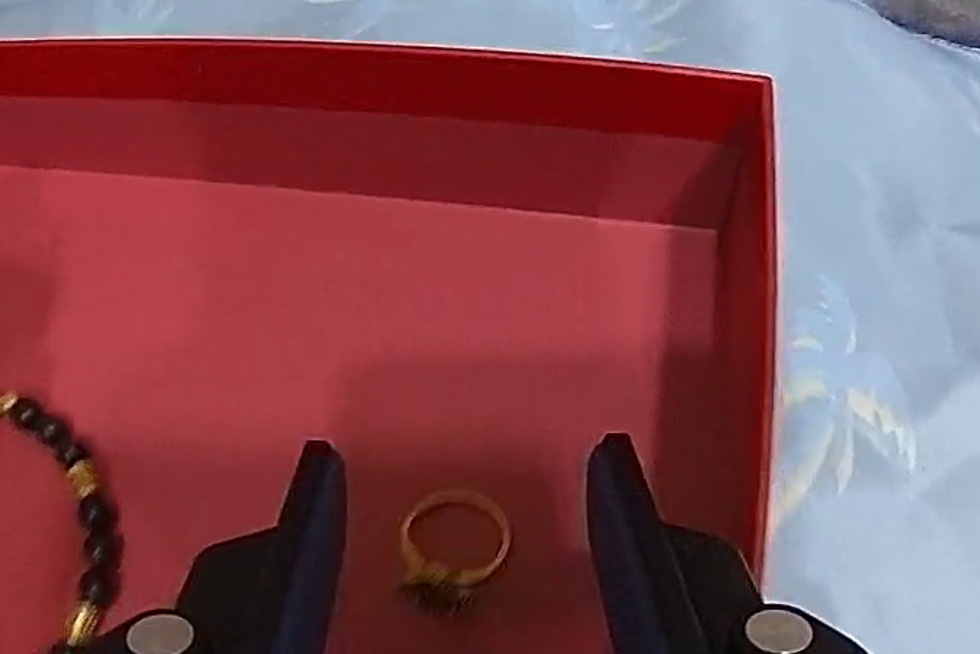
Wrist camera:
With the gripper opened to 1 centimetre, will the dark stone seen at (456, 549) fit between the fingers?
No.
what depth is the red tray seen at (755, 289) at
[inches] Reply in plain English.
Seen from the camera, the red tray seen at (755, 289) lies at a depth of 5.3 inches.
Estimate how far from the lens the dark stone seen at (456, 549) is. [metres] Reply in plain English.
Seen from the camera, the dark stone seen at (456, 549) lies at a depth of 0.158 metres.
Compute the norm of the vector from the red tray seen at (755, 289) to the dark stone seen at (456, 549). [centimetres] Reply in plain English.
The 3D distance between the red tray seen at (755, 289) and the dark stone seen at (456, 549) comes to 7.2 centimetres.
